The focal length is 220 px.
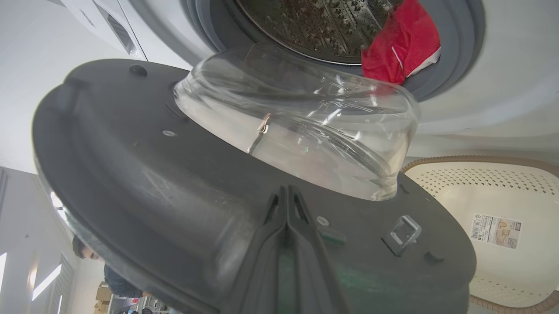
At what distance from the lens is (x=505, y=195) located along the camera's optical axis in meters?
0.397

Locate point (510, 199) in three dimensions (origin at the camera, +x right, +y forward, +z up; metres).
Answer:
(0.459, 0.399, -0.052)

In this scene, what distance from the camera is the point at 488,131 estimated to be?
0.335 m

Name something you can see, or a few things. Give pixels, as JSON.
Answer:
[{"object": "person", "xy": [114, 279]}]

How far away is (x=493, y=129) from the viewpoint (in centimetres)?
32.3

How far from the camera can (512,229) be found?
410 mm

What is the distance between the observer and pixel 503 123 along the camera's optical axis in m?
0.299

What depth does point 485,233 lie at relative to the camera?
1.337 ft

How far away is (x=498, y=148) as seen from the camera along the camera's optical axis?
14.68 inches

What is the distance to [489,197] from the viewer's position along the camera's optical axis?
401 mm
